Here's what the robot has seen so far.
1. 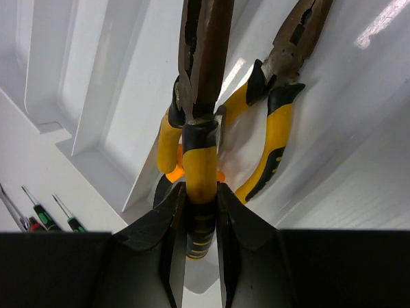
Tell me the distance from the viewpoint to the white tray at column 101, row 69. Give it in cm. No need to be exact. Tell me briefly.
Somewhere near 22 cm.

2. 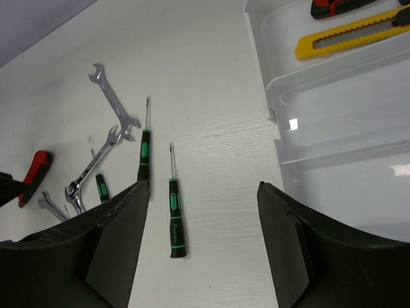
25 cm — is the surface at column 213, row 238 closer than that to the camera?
Nope.

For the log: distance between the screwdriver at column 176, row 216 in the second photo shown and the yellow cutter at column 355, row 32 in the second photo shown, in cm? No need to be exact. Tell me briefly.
Somewhere around 28 cm.

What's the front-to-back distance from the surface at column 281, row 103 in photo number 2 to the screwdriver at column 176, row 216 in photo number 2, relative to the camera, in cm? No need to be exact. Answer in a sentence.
The screwdriver at column 176, row 216 in photo number 2 is 5 cm farther back.

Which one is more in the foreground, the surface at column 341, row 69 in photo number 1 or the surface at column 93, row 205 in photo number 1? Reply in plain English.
Going with the surface at column 341, row 69 in photo number 1.

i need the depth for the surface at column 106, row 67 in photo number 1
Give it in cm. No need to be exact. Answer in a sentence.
That's 22 cm.

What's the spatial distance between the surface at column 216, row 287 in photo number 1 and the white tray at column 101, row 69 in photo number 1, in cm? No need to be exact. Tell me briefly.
Around 22 cm.

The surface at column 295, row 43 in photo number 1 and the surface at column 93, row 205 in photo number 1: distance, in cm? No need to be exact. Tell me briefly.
Approximately 30 cm.

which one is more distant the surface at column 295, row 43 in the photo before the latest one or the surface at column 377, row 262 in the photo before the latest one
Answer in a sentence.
The surface at column 295, row 43 in the photo before the latest one is the more distant one.

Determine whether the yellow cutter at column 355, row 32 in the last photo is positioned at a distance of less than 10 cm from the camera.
Nope.

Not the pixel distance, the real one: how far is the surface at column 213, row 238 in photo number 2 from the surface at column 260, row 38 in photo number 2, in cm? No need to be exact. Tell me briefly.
Around 23 cm.

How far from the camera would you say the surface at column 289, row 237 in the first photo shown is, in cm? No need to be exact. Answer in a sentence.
It's about 3 cm away.

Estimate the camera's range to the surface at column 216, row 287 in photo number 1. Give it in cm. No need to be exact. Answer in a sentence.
I'd say 26 cm.

